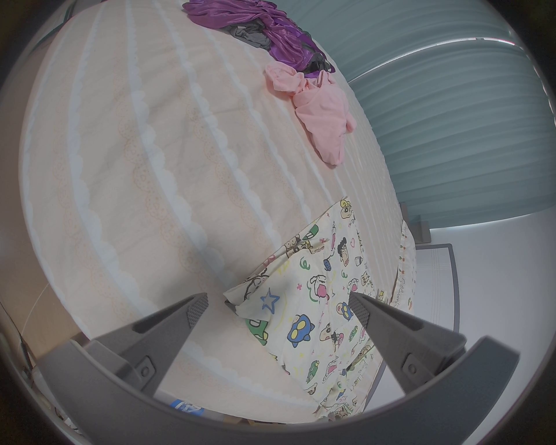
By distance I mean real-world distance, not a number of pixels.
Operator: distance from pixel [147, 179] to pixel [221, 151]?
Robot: About 8.7 cm.
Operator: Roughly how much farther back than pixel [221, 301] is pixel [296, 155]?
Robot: About 10.9 cm.
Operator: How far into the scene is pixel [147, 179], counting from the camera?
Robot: About 10.8 cm.
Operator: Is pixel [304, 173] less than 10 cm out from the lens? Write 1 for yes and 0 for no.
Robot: 0
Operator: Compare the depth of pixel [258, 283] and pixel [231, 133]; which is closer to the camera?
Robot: Pixel [258, 283].
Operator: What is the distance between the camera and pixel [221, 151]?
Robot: About 16.1 cm.
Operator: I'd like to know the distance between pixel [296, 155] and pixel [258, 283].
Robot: About 21.1 cm.
